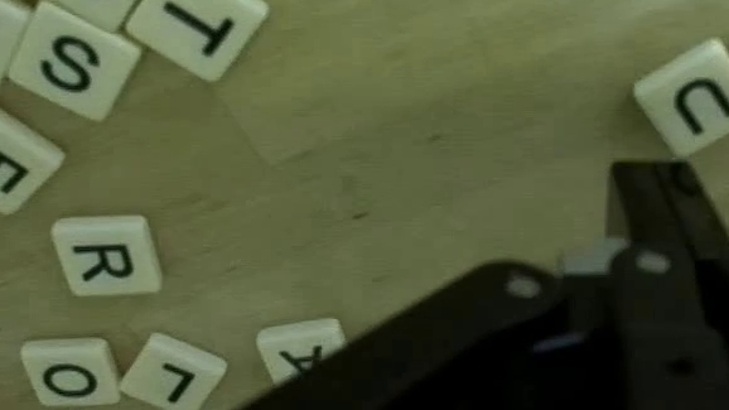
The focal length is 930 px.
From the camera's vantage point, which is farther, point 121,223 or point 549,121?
point 121,223

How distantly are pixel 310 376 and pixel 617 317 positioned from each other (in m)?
0.036

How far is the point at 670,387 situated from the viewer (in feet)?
0.302

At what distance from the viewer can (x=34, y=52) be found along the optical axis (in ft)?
0.562

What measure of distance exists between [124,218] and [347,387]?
10.7 cm

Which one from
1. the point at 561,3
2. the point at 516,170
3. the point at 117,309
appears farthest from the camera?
the point at 117,309

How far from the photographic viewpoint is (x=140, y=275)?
20.3 centimetres

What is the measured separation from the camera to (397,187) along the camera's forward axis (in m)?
0.189

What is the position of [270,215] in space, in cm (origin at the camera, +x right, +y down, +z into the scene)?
(-1.9, 0.2, 19.6)

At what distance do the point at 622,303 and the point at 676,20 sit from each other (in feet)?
0.230

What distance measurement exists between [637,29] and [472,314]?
7.6 cm

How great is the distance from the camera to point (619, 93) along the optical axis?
17.2cm

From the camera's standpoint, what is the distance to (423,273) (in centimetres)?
20.3

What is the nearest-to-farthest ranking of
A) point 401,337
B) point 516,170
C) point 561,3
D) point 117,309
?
point 401,337, point 561,3, point 516,170, point 117,309

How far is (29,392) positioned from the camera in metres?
0.235

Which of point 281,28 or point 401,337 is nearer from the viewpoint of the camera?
point 401,337

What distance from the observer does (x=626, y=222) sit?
144 millimetres

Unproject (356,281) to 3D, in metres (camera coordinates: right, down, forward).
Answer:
(-0.001, 0.017, 0.206)

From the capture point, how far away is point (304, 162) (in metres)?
0.187

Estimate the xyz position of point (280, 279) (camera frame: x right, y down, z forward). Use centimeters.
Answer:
(-1.8, 1.6, 20.7)

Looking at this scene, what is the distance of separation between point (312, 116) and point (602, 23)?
5.8 cm

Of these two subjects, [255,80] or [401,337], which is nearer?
[401,337]

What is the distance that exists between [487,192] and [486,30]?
0.122ft
